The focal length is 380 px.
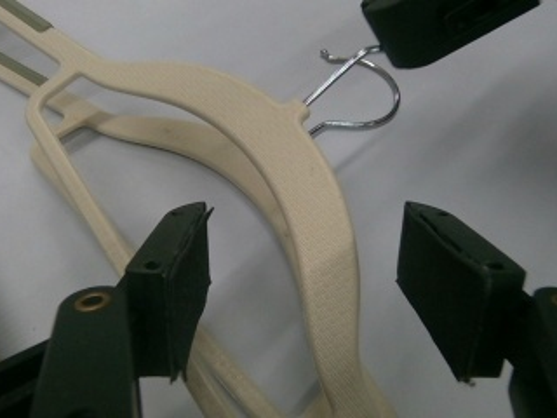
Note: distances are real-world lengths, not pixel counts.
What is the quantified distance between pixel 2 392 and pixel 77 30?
0.644 feet

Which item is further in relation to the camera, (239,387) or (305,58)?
(305,58)

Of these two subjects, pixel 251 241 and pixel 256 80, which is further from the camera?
pixel 256 80

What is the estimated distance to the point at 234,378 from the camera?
0.387 ft

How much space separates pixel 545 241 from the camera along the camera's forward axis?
151 mm

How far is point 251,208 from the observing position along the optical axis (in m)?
0.150

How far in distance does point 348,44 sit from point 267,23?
0.046 metres

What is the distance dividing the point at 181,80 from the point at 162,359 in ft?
0.301

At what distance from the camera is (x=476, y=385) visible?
4.82 inches

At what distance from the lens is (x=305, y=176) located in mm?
110

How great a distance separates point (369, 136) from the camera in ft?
0.565

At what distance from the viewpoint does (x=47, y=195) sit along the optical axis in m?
0.146

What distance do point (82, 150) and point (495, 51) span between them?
0.709 feet

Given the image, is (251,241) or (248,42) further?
(248,42)

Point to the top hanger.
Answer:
[305,175]

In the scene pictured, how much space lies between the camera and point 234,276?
13.6cm

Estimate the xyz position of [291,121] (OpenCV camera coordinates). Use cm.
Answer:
(0.4, -2.7, 11.4)

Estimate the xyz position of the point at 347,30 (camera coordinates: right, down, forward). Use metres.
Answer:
(0.038, -0.098, 0.209)
